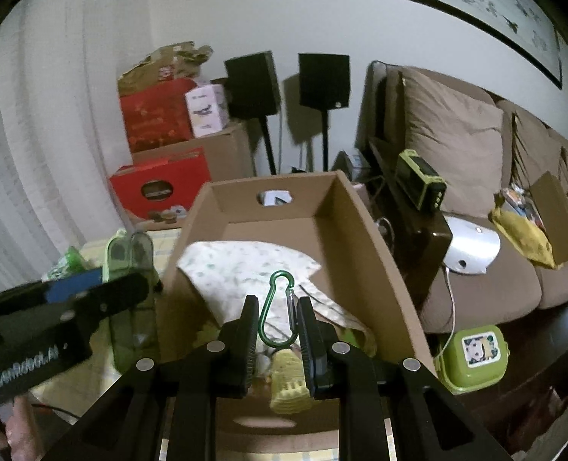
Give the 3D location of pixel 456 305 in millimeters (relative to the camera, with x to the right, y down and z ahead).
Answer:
(427, 178, 442)

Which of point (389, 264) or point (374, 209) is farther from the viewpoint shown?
point (374, 209)

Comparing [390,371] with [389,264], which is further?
[389,264]

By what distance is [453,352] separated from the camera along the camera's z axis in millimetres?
452

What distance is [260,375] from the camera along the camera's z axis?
0.205m

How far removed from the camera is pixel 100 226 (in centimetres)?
51.0

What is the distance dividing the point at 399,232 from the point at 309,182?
0.902 ft

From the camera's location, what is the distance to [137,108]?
54.8 cm

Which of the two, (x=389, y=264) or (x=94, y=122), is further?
(x=94, y=122)

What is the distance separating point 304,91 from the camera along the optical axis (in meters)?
0.754

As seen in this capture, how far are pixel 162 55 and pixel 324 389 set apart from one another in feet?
2.721

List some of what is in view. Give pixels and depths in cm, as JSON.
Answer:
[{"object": "green carabiner", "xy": [278, 308], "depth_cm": 25.7}, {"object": "box", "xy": [366, 232], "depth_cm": 26.1}, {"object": "sofa", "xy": [472, 172], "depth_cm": 63.1}, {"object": "patterned white cloth", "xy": [241, 263], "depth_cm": 25.3}]

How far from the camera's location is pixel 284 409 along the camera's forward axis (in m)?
0.168

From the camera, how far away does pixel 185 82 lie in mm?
558

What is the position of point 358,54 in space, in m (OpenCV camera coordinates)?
(0.315, -0.734, 0.735)

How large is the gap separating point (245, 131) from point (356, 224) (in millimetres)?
648

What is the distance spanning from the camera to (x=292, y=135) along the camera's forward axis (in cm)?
98.2

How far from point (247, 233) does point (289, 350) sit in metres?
0.225
